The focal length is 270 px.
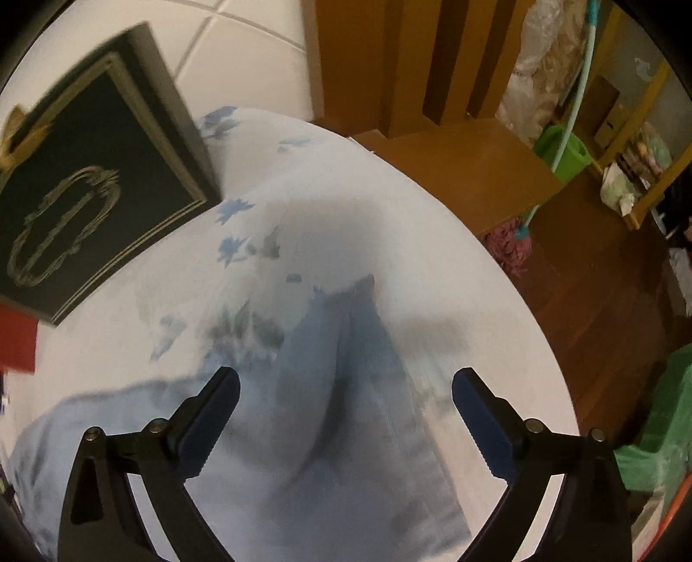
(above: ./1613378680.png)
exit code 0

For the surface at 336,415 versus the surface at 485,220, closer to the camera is the surface at 336,415.
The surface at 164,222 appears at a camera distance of 0.213 m.
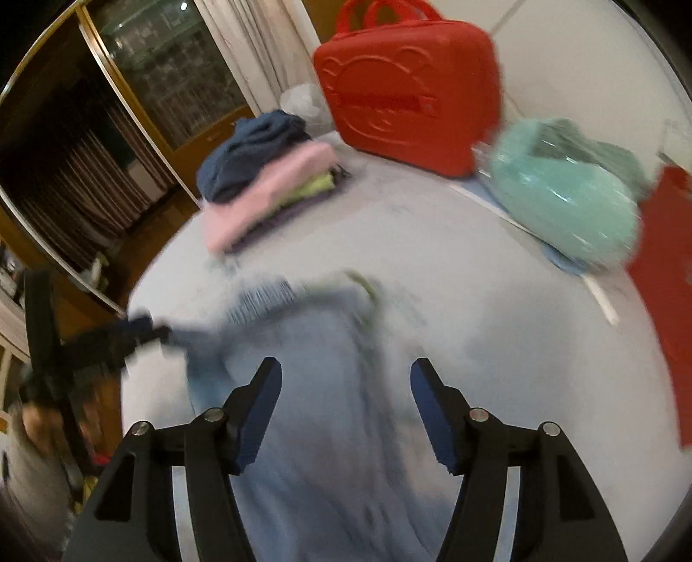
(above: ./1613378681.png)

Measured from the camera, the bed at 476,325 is 0.228 m away.
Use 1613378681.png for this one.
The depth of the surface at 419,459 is 0.182 m.
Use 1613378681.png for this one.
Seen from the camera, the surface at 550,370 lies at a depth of 0.178 m.
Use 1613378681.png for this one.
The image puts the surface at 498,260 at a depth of 0.253 m.
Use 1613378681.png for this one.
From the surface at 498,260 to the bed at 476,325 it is 0.083 m.
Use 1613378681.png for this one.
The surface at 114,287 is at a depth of 2.048 m.
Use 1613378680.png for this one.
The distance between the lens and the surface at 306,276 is 0.206 m.
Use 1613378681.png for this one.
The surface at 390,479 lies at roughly 0.175 m from the camera.
